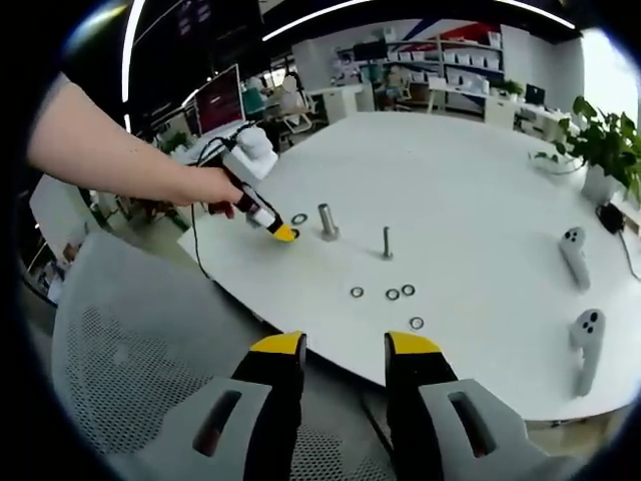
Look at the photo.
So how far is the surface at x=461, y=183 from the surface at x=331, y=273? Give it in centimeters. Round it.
A straight line from the surface at x=461, y=183 to the surface at x=331, y=273 would be 37 centimeters long.
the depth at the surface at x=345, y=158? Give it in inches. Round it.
The distance from the camera to the surface at x=345, y=158 is 25 inches.
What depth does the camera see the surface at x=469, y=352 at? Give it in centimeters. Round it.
Seen from the camera, the surface at x=469, y=352 lies at a depth of 19 centimeters.
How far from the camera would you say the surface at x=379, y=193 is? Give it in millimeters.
Seen from the camera, the surface at x=379, y=193 lies at a depth of 455 millimeters.
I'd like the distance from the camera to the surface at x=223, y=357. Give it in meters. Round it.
The camera is separated from the surface at x=223, y=357 by 0.25 meters.
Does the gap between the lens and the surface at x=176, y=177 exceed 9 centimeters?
yes
